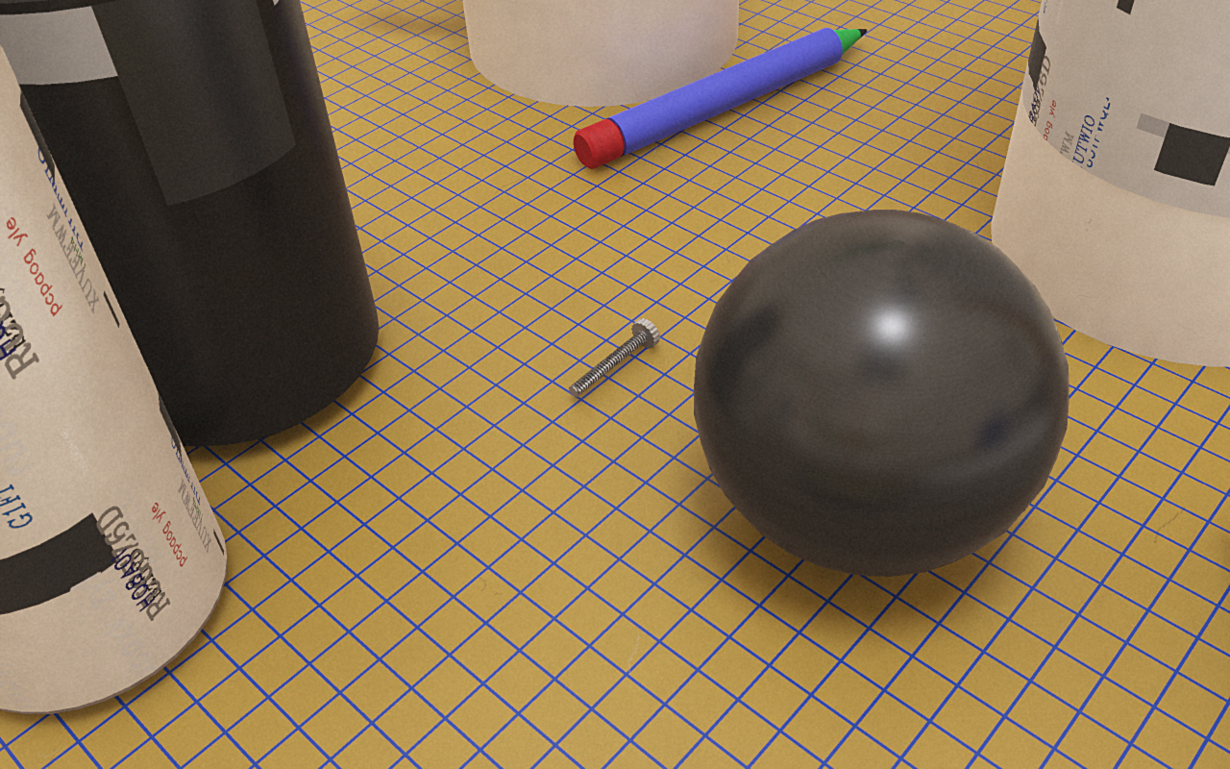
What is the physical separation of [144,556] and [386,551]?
0.164 ft

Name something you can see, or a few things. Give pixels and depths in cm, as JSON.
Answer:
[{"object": "marker", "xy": [710, 96], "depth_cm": 33.4}]

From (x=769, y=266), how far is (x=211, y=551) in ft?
0.383

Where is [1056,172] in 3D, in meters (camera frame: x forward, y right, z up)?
(0.253, 0.099, 0.047)

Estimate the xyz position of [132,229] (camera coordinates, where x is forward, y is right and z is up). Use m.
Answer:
(0.205, -0.087, 0.028)

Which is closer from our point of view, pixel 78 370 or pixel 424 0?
pixel 78 370

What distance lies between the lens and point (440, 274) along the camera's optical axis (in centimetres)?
29.4

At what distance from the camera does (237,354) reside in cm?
22.9

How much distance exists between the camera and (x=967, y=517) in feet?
0.603

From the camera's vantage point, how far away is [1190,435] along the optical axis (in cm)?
24.2

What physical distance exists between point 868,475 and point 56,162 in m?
0.147

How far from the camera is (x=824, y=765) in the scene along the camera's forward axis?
192mm

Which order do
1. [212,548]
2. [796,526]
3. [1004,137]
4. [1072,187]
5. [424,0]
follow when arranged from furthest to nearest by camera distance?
[424,0] > [1004,137] > [1072,187] > [212,548] > [796,526]

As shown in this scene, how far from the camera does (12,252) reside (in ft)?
0.500

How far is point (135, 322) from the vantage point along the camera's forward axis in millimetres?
220

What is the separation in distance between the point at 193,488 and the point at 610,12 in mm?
191

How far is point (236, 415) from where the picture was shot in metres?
0.240

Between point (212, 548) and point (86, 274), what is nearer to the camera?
point (86, 274)
